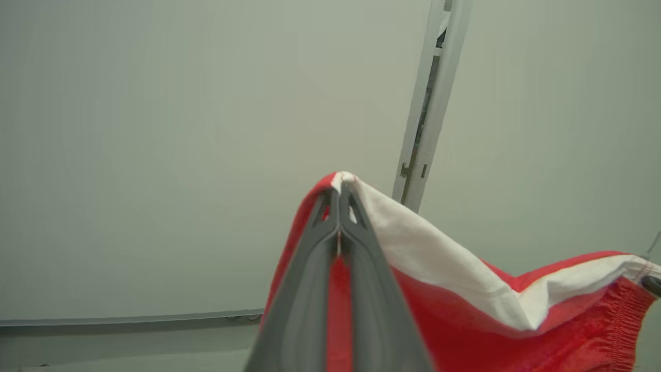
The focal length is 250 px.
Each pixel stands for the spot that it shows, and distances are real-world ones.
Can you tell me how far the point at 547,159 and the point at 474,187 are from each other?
21.0cm

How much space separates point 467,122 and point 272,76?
431 mm

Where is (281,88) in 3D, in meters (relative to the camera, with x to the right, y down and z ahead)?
(-0.093, -0.171, 0.481)

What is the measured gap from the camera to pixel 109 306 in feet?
1.832

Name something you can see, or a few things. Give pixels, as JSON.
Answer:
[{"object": "white band", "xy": [465, 289]}]

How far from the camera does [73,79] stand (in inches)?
16.20

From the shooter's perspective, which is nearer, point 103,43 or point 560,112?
point 103,43

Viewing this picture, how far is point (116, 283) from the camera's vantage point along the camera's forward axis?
1.786 ft

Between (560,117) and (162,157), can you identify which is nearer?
(162,157)

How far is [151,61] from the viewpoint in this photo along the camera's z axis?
0.427 m

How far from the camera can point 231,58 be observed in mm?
449

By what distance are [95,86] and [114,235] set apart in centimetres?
29.7

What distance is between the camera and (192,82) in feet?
1.476

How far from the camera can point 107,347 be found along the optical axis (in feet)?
1.740

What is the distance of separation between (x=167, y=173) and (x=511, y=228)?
0.851 metres

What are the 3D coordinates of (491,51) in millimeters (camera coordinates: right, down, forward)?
(343, -268, 525)

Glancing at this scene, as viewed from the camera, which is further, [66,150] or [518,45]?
[518,45]

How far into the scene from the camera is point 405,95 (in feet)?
1.732
